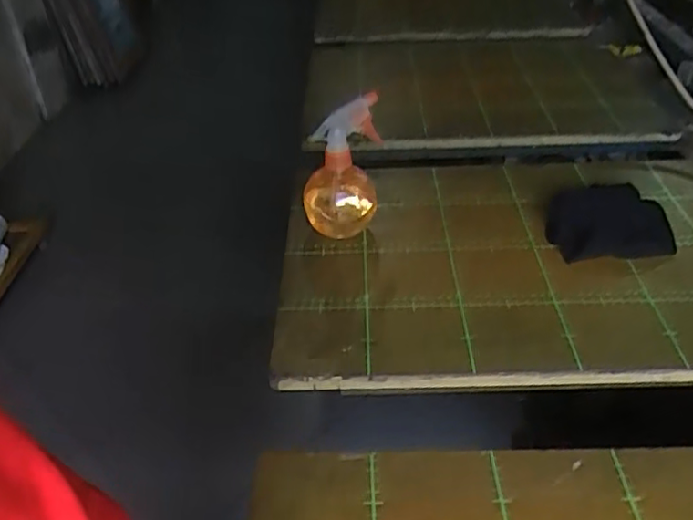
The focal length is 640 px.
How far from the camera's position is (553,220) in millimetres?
765

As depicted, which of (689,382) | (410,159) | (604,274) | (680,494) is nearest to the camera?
(680,494)

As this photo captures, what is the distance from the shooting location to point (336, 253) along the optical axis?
76.7 centimetres

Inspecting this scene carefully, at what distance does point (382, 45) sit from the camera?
138.6cm

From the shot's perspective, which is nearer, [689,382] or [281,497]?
[281,497]

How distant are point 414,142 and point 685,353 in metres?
0.488

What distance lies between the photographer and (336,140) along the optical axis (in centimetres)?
73.9

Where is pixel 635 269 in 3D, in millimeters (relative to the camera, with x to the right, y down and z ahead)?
(321, 11, 712)

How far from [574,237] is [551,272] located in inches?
1.97

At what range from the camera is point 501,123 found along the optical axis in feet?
3.474

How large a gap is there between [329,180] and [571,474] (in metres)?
0.399

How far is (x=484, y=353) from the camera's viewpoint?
2.184 feet

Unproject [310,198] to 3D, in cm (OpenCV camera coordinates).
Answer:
(-4.3, -7.4, 77.0)

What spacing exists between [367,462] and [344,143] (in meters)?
0.370

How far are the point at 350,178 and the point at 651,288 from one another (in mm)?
350

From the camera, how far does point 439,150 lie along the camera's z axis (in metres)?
0.979

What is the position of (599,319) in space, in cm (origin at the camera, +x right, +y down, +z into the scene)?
(26.0, 6.1, 65.8)

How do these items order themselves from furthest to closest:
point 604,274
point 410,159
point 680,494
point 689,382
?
point 410,159, point 604,274, point 689,382, point 680,494

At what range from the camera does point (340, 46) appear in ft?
4.501

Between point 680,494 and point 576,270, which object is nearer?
point 680,494

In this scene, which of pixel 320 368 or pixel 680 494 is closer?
pixel 680 494

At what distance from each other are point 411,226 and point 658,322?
30.8cm

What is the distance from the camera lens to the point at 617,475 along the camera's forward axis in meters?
0.518
